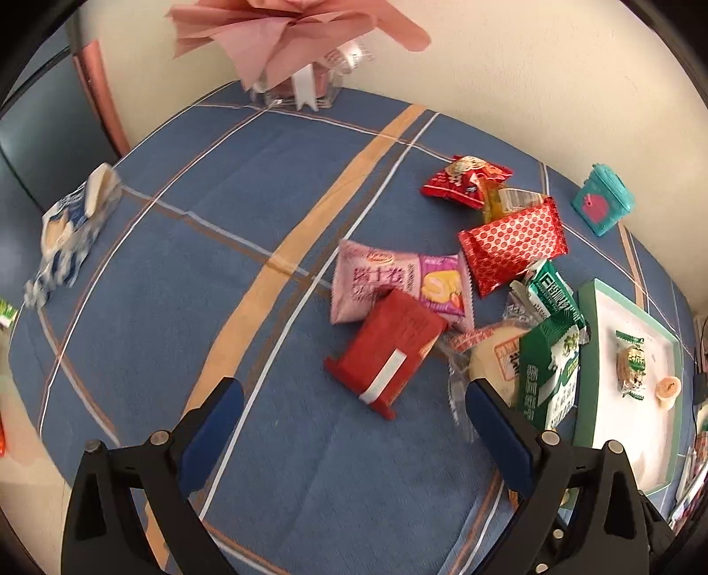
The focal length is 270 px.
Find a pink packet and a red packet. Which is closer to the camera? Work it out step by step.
Pink packet: pixel (376, 278), depth ≈ 17.7 cm
Red packet: pixel (390, 349), depth ≈ 15.5 cm
Compare the depths: 15.5 < 17.7
Answer: red packet
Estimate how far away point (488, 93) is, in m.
0.31
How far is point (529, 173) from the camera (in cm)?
30.2
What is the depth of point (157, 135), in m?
0.31
